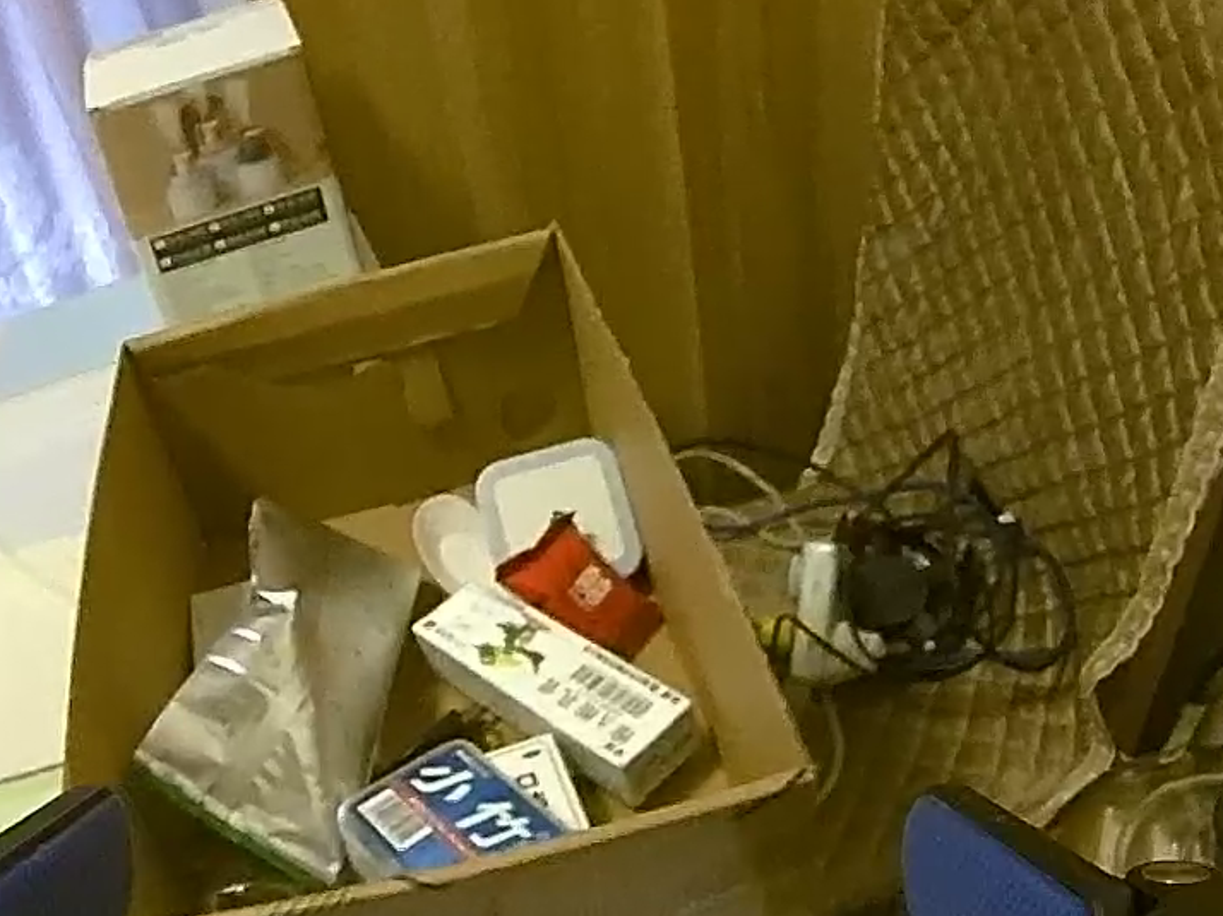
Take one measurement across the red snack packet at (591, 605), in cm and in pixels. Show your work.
Real span ≈ 6.3 cm
Edges: (532, 546), (637, 651)
Apparent span = √((637 − 532)² + (651 − 546)²) = 148 px
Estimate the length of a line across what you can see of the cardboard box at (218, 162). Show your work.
Real span ≈ 12.9 cm
Edges: (114, 192), (322, 133)
Apparent span = √((322 − 114)² + (192 − 133)²) = 216 px
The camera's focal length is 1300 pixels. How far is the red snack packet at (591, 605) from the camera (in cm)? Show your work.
Distance from the camera = focal length × real span ÷ apparent span = 1300 × 6.3 ÷ 148 = 55.3 cm
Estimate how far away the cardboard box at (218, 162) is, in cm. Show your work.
Distance from the camera = focal length × real span ÷ apparent span = 1300 × 12.9 ÷ 216 = 77.6 cm
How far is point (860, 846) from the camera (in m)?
0.833
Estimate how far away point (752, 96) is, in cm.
100.7
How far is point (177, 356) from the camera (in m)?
0.588
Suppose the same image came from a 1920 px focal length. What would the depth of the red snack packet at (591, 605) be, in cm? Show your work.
Distance from the camera = focal length × real span ÷ apparent span = 1920 × 6.3 ÷ 148 = 81.7 cm
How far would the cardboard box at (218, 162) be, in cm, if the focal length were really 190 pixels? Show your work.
Distance from the camera = focal length × real span ÷ apparent span = 190 × 12.9 ÷ 216 = 11.3 cm
